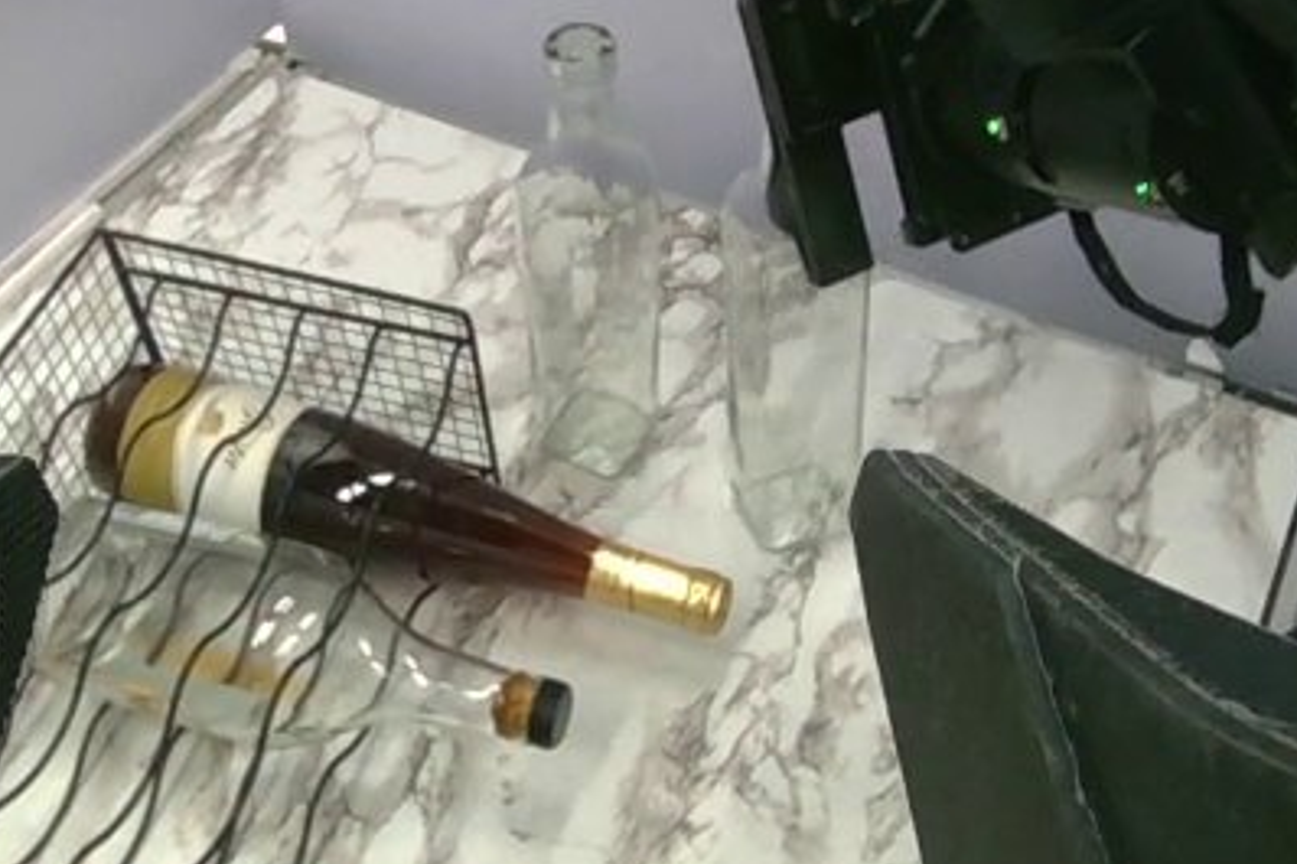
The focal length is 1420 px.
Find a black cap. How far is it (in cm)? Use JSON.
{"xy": [549, 718], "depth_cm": 57.8}
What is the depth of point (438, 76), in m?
1.01
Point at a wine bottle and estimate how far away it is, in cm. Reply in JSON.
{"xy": [223, 627], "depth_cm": 64.3}
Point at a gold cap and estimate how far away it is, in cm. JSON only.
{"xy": [643, 581], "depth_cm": 64.0}
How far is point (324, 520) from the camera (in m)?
0.66
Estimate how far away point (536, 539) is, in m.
0.66
